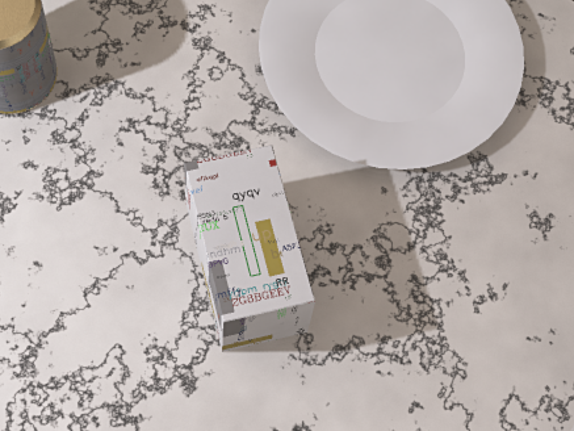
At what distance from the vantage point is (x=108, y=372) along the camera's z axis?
2.962 feet

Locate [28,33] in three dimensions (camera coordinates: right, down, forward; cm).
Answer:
(-19.0, -13.3, 88.7)

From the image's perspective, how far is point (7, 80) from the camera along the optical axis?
925mm

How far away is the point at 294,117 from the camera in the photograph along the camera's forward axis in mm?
976

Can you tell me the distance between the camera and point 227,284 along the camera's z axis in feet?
2.799

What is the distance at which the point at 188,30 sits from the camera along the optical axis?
3.338ft

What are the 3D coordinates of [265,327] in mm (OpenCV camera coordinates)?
(-15, 82, 883)

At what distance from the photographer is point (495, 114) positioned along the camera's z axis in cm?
98.8

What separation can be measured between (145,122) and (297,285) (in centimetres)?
21.6

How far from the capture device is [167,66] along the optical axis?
3.293 feet

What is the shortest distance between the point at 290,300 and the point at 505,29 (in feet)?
1.083

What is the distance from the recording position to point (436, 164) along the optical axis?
3.228 feet
